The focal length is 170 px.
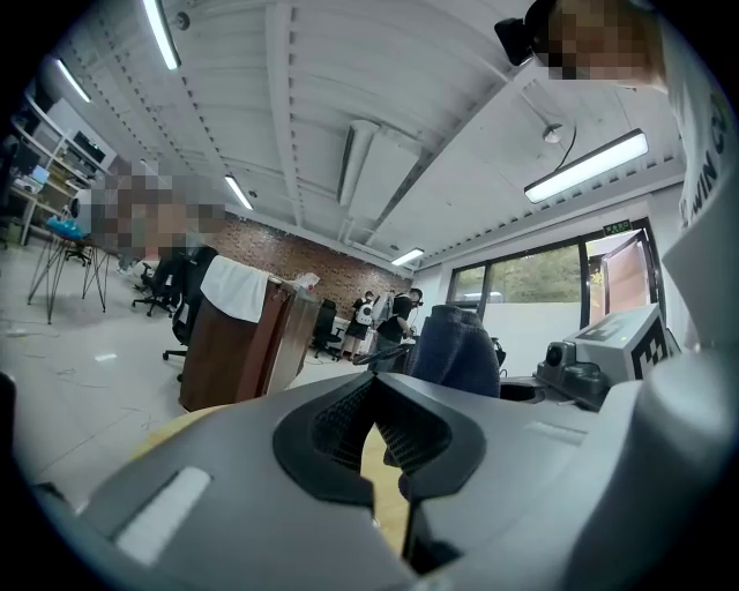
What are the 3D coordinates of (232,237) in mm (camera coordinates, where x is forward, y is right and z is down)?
(3598, -3510, -1325)

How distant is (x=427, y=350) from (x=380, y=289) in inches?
178.06

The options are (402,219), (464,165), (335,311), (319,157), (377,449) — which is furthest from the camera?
(335,311)

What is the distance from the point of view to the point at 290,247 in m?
4.056

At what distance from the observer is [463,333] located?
105 millimetres

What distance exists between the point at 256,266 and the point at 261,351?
3.726m

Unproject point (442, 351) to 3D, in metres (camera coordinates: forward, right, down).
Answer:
(0.103, 0.045, 0.040)

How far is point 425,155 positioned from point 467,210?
3.588 ft

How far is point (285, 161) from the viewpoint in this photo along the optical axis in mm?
2045

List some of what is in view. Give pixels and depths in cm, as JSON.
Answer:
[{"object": "cloth", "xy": [458, 345], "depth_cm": 10.3}]

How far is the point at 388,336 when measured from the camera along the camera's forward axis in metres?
2.142

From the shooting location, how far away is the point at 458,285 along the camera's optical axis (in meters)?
3.534

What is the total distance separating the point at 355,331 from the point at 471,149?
3275 millimetres

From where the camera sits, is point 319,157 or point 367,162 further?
point 319,157

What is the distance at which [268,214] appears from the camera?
3934 mm

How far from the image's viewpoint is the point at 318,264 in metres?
4.210

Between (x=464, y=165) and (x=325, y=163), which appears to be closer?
(x=464, y=165)

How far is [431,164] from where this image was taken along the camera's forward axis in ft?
5.218
